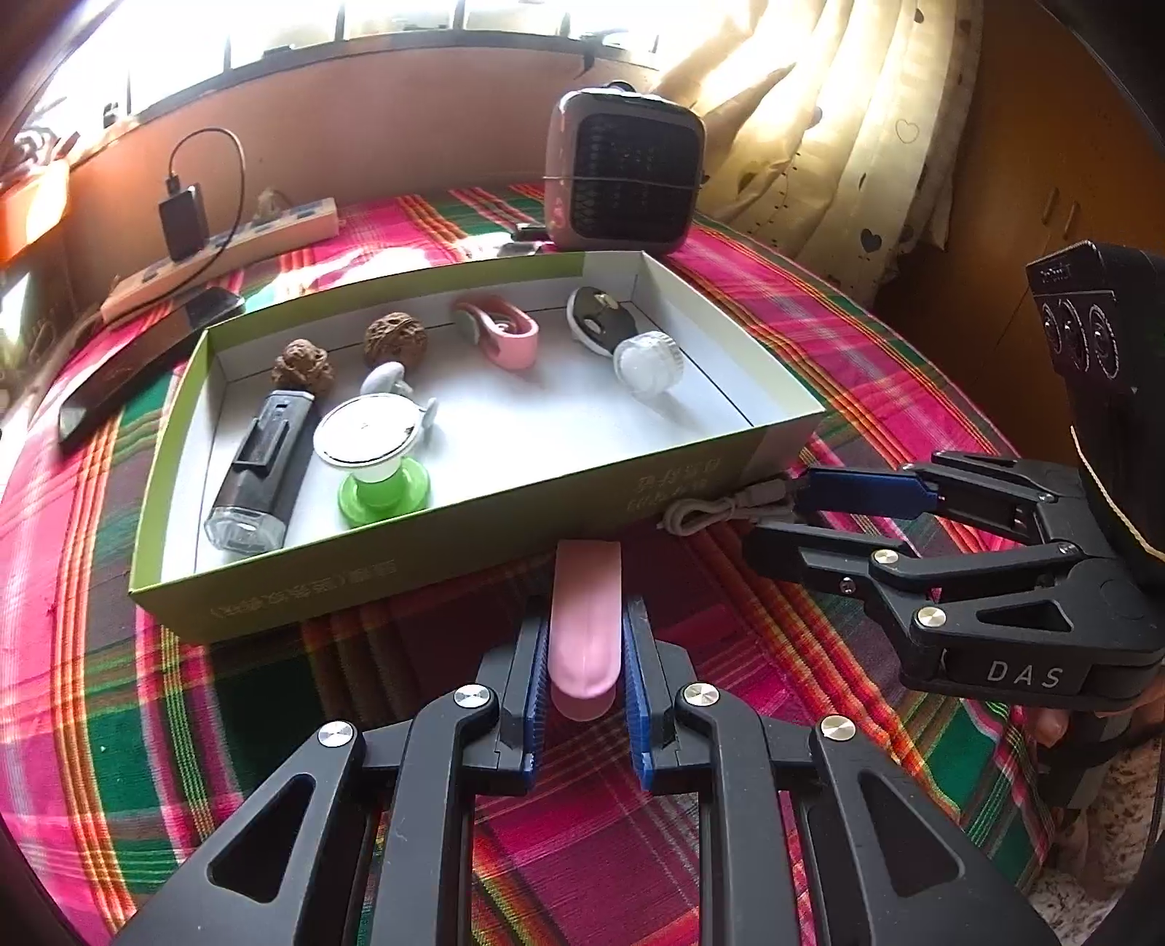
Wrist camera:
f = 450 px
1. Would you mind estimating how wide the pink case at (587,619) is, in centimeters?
About 1.7 centimeters.
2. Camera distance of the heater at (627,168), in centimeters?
About 25.2 centimeters.
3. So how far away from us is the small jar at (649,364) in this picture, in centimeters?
About 18.2 centimeters.
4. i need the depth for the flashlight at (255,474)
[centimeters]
About 11.6 centimeters.
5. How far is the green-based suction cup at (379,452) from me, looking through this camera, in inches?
About 4.5 inches.
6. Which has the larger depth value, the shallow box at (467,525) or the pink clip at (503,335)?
The pink clip.
